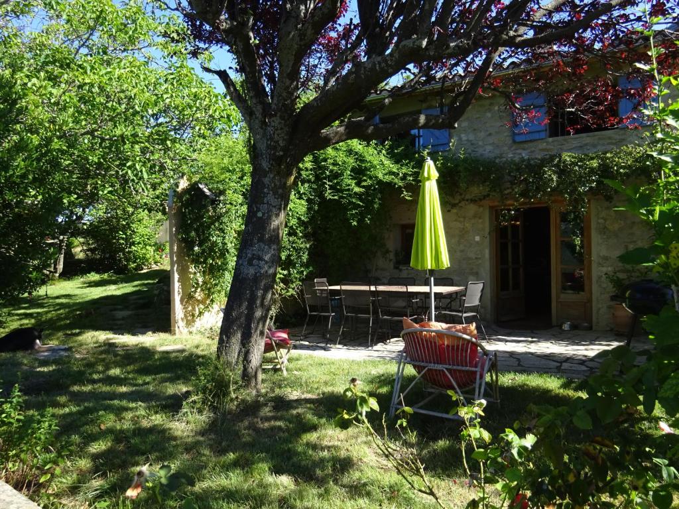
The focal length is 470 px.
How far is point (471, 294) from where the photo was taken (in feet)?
23.5

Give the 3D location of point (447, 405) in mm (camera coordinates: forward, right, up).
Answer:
(4148, 942, -1319)

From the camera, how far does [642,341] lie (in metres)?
7.17

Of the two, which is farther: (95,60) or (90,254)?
(90,254)

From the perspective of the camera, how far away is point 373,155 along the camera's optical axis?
9492 mm

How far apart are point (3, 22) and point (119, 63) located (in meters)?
3.27

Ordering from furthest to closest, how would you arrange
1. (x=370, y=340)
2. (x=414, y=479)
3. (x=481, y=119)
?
(x=481, y=119) → (x=370, y=340) → (x=414, y=479)

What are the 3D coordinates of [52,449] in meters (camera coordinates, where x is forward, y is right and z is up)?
(2.94, -1.78, -1.21)

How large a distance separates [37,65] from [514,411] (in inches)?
367

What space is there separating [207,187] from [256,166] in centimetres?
370

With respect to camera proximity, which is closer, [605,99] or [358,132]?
[358,132]

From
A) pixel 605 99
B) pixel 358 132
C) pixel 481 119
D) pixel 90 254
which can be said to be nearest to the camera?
pixel 358 132

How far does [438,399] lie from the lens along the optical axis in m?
4.33

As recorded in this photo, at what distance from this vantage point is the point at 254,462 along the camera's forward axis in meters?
3.09

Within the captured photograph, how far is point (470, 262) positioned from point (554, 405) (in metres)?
5.82

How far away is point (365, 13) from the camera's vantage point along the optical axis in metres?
5.32

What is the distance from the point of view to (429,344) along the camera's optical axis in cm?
388

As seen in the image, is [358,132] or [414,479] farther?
[358,132]

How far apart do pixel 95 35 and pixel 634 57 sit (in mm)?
10834

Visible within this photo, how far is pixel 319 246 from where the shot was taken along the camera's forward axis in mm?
9625

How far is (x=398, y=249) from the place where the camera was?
413 inches

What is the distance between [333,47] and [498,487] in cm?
570

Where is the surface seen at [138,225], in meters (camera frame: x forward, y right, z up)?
(14.85, -6.28, 0.92)
